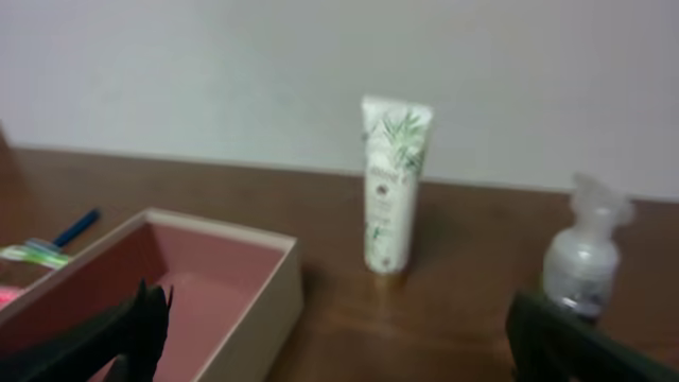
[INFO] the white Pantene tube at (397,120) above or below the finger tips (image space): above
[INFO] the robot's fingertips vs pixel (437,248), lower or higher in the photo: lower
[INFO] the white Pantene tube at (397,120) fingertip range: 24.2 centimeters
